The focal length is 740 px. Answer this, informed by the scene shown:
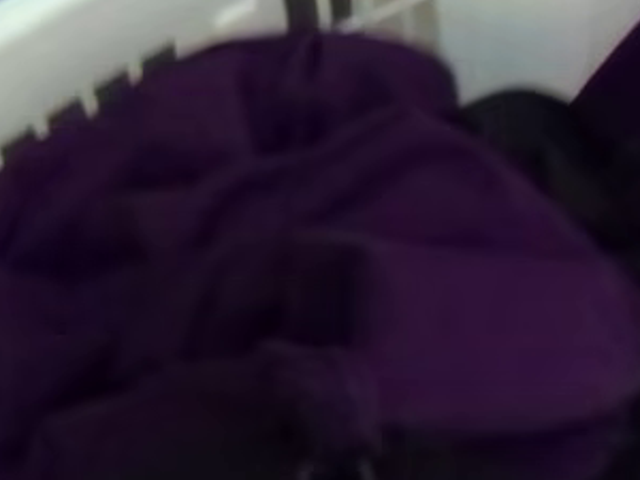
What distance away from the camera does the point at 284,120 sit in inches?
9.62

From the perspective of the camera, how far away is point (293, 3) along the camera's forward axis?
29.0 cm

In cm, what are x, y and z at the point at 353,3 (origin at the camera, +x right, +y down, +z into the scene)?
(1.4, -10.3, 30.9)

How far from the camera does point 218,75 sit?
0.24m

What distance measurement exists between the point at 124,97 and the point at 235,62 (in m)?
0.04

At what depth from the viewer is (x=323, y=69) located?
252 millimetres

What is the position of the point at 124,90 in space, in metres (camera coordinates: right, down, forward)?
(-0.068, -0.052, 0.247)

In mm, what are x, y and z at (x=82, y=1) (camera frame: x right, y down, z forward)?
(-82, -82, 235)

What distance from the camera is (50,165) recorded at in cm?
23.0

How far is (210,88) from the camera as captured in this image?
242 millimetres

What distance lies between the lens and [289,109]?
245 mm

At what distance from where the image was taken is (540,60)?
0.35m

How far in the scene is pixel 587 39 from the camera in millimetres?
328

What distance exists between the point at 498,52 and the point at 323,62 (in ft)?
0.49
